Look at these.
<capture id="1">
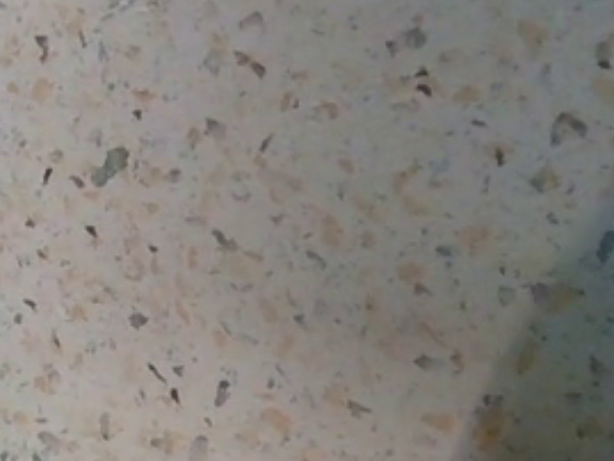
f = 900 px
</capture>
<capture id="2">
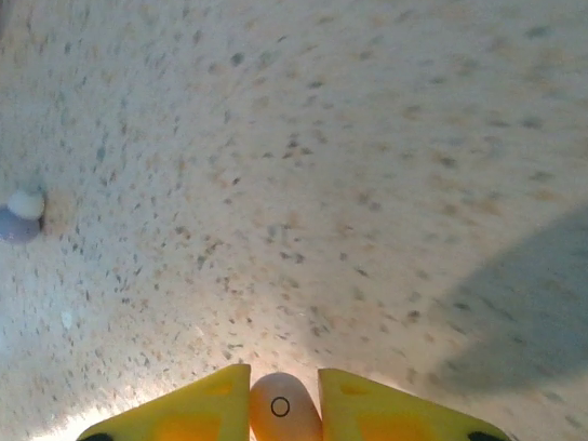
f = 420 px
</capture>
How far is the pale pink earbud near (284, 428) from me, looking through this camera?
3.4 inches.
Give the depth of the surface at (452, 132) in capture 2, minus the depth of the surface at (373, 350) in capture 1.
-0.8 inches.
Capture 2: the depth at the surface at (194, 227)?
4.9 inches.
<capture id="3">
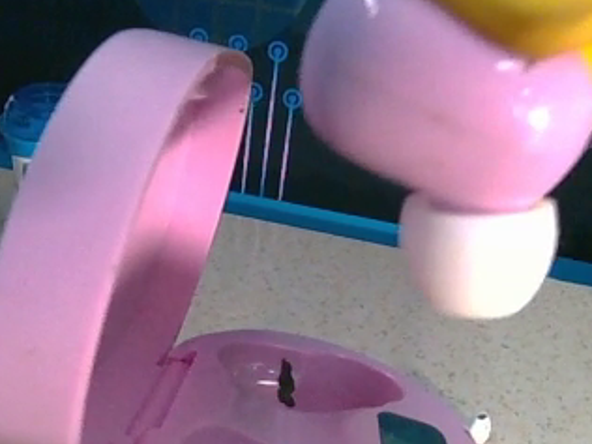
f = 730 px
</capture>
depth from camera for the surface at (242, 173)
27.3 inches.
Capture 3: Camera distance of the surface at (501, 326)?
19.4 inches.
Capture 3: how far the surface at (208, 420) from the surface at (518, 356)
16.6 inches.
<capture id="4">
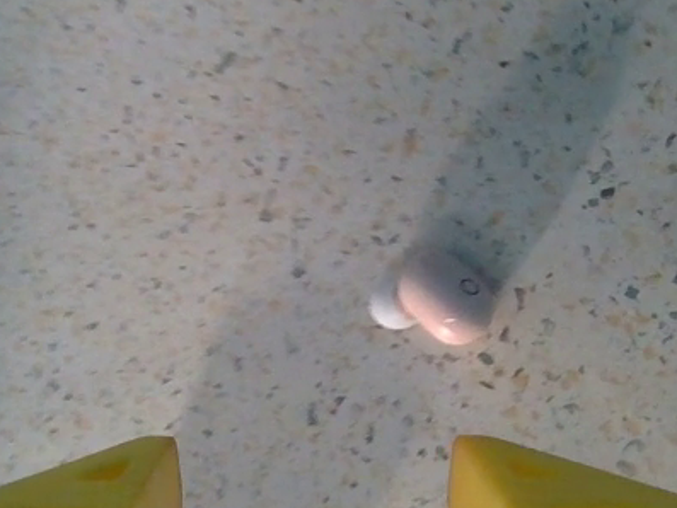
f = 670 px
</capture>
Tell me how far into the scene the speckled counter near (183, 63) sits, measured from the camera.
7.4 inches.
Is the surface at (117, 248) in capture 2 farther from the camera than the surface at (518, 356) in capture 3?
No.
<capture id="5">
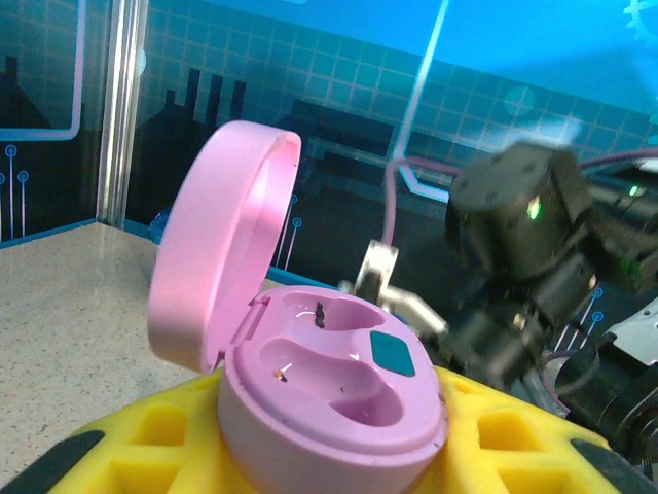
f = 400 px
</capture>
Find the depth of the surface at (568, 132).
24.0 inches.
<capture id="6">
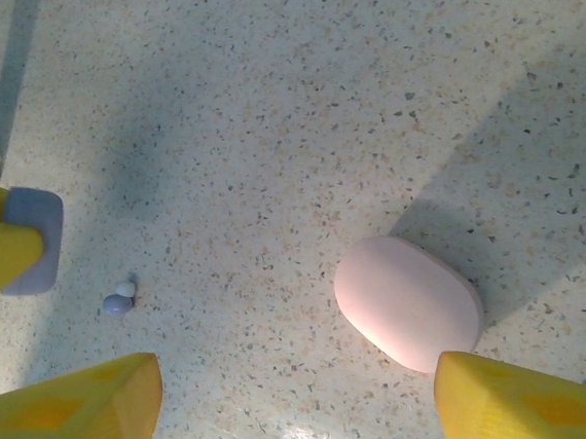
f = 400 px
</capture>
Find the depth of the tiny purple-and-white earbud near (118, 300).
10.4 inches.
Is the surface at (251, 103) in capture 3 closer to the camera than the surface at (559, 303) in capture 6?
No.
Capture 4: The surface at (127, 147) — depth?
7.8 inches.
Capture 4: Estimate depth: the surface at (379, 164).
6.3 inches.
